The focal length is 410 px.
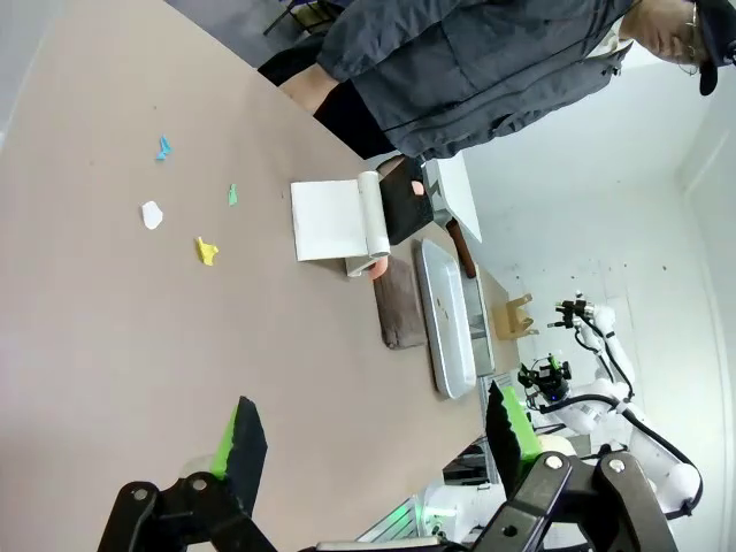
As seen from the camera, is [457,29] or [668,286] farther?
[668,286]

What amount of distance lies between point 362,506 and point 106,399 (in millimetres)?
371

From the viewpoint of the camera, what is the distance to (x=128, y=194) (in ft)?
0.923

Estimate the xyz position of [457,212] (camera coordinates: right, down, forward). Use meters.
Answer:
(0.316, -0.333, 1.573)

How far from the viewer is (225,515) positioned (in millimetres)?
84

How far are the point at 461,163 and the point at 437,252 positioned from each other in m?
1.099

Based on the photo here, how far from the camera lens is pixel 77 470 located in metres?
0.200

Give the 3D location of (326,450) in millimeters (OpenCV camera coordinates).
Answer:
(-58, 177, 458)

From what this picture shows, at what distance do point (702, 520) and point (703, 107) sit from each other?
12.209ft

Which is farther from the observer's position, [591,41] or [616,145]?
[616,145]

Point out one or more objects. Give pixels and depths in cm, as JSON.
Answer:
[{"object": "table", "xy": [105, 345], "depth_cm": 24.4}]

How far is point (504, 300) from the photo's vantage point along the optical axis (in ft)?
9.945

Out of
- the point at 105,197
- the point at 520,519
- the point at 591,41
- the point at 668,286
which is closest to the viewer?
the point at 520,519

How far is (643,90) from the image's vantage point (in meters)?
2.301

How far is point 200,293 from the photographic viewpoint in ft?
1.112

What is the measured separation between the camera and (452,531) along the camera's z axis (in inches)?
38.00

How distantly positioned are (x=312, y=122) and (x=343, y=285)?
0.839 feet

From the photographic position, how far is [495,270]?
4216 millimetres
